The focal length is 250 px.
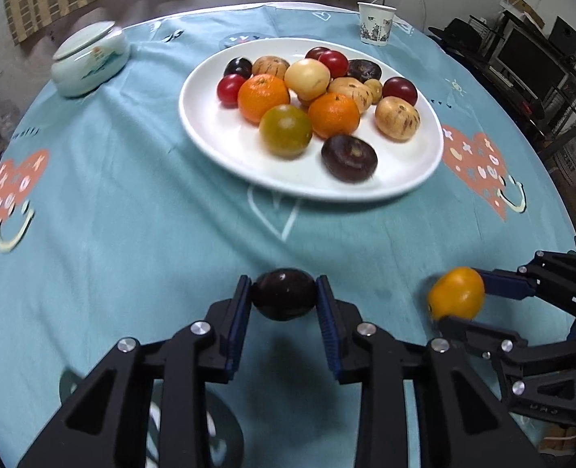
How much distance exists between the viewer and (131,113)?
0.201m

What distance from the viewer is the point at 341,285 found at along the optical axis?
161mm

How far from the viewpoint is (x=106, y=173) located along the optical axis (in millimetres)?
176

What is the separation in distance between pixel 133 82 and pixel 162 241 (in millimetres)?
246

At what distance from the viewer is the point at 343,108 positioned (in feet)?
0.594

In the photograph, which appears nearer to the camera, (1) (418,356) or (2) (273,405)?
(1) (418,356)

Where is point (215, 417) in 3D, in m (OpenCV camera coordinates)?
(-0.043, 0.112, 0.116)

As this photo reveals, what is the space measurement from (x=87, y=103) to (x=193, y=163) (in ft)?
0.739

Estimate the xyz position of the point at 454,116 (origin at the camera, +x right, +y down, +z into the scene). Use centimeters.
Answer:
(23.7, -16.1, 26.4)

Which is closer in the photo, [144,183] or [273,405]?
[273,405]

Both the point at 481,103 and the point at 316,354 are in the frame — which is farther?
the point at 481,103

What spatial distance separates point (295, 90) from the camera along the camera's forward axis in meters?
0.178

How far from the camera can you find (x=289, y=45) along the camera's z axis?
0.821 feet

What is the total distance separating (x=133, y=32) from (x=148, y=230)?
1.648ft

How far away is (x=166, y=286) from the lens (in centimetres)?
14.7

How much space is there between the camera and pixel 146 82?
0.771ft

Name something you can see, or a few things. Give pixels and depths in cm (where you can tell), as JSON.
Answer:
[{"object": "paper cup", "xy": [374, 22], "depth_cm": 30.0}, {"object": "dark disc", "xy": [221, 439]}, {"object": "lidded ceramic jar", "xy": [90, 61]}, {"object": "dark fruit", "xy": [284, 293], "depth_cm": 11.1}, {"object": "white plate", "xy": [218, 140], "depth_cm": 18.4}]

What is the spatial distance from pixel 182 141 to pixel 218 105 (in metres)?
0.052
